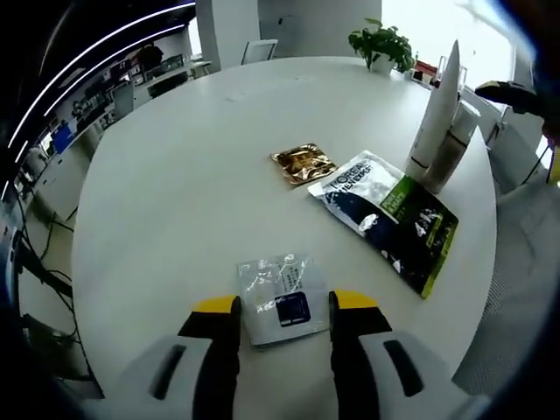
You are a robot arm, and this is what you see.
What's the camera depth reading for the spot at pixel column 138, row 212? A rough figure will do. Don't use digits.
eighteen centimetres
How much larger is the depth of the round white table at pixel column 176, row 175 than that of the spot at pixel column 268, row 262? A rough figure will do. Don't use digits.
eight centimetres
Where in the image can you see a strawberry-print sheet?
no strawberry-print sheet in this image
Locate a gold foil sachet with one point.
column 303, row 163
